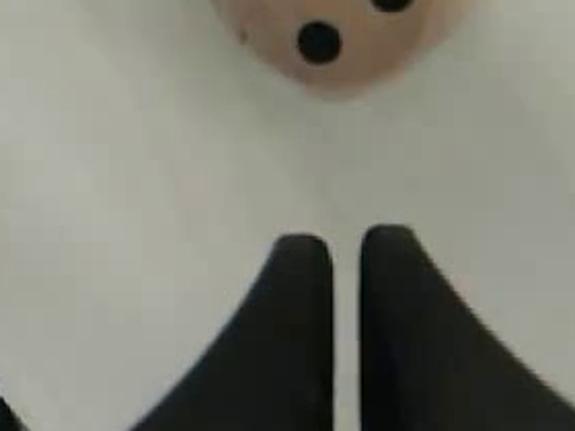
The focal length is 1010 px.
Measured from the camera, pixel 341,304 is 18.3 cm away.
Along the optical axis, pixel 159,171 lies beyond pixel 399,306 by 7.8 cm.
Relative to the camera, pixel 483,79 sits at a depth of 15.6 cm.
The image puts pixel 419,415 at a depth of 7.8 cm.
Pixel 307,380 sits 8.5 cm from the camera.
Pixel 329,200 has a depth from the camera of 17.2 cm.
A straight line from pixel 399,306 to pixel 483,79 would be 7.0 cm long.
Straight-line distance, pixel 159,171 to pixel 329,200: 3.0 cm.
